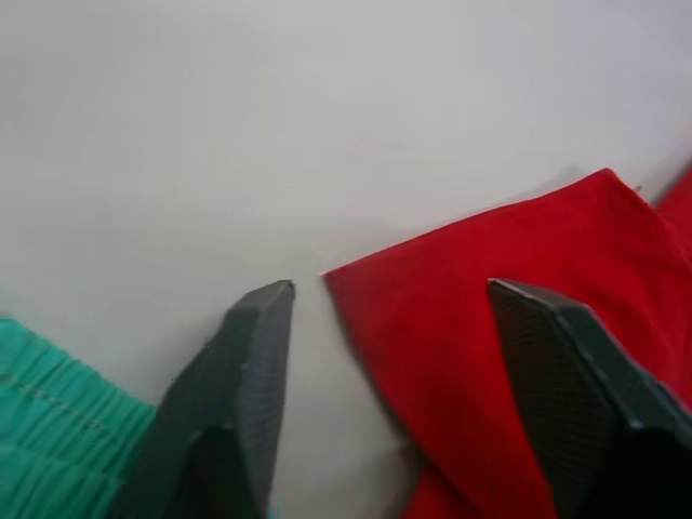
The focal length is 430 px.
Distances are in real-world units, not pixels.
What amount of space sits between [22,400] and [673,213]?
20.9 centimetres

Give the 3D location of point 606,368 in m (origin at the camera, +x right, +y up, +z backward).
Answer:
(0.038, -0.016, -0.061)

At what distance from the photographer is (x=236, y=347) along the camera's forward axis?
6.4 cm

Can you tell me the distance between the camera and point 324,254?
0.108 m

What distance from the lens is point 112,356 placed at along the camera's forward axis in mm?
81

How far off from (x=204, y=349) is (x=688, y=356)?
149 millimetres

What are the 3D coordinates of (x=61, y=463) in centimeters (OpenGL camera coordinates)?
(-4.6, -3.3, -6.8)

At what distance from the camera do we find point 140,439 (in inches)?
2.96

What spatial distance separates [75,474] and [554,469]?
77 millimetres

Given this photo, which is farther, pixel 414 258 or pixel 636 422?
pixel 414 258

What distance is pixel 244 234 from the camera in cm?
10.3

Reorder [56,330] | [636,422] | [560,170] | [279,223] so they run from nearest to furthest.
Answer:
[636,422], [56,330], [279,223], [560,170]

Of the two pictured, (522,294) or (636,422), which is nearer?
(636,422)

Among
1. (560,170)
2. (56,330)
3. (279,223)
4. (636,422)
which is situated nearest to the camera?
(636,422)

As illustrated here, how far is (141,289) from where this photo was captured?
8.9 centimetres

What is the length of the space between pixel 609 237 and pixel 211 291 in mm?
132

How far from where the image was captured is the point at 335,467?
90 mm

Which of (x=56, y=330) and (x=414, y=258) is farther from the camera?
(x=414, y=258)

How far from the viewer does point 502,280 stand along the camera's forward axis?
3.55 inches

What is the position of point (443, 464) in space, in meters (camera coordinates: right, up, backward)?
(0.022, -0.046, -0.095)

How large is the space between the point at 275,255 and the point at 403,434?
0.169 ft

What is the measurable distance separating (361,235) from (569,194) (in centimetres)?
8.3

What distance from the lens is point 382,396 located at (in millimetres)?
99
